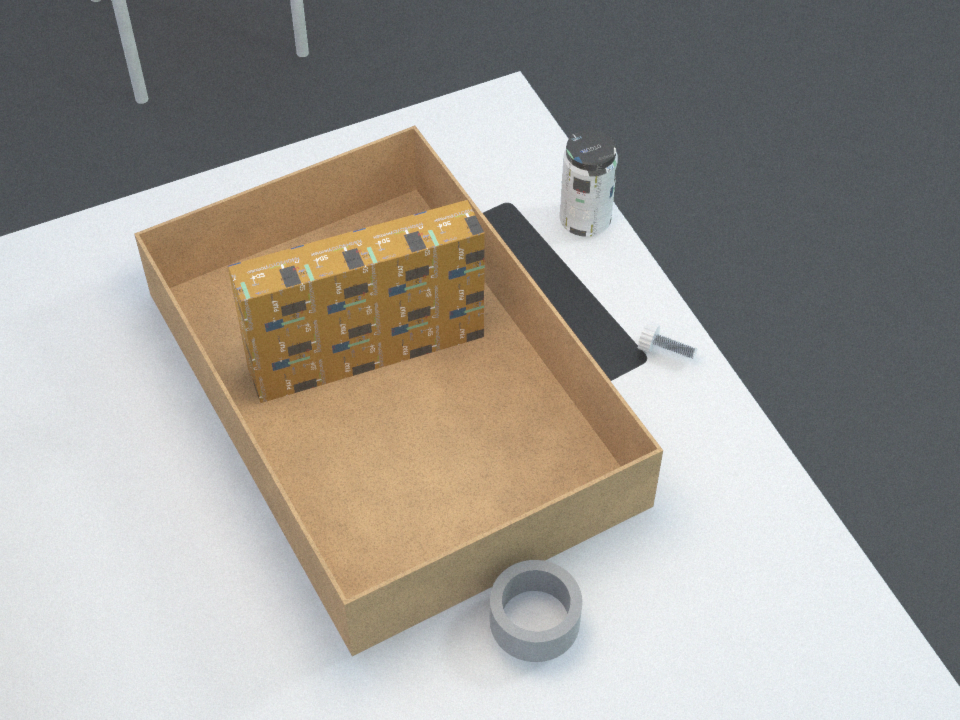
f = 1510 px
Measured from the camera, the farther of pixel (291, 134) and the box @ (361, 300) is pixel (291, 134).
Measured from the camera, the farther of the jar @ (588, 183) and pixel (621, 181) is pixel (621, 181).
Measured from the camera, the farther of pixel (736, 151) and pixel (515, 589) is pixel (736, 151).
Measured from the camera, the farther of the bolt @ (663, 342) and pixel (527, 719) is the bolt @ (663, 342).
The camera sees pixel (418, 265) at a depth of one hundred seventy-nine centimetres.
